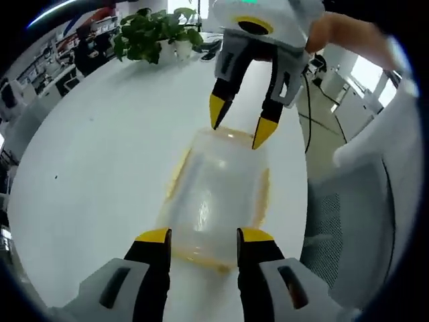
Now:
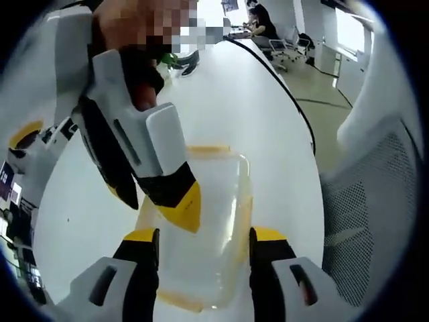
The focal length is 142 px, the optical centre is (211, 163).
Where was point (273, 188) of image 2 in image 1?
[273, 178]
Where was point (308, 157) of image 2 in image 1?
[302, 162]
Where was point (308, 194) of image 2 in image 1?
[298, 190]
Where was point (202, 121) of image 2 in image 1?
hidden
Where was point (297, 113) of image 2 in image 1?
[299, 123]
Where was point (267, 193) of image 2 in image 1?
[269, 181]
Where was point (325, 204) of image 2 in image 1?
[309, 201]
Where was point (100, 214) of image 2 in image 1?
[97, 173]
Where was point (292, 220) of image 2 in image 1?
[285, 206]
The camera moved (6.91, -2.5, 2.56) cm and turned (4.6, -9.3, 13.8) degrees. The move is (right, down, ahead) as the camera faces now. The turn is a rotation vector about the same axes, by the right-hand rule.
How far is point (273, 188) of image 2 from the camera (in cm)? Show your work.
Match in image 1: (273, 178)
Lens distortion: too large to triangulate
Estimated depth ≈ 20.4 cm
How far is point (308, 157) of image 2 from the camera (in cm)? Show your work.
Match in image 1: (302, 162)
Lens distortion: too large to triangulate
Estimated depth ≈ 21.6 cm
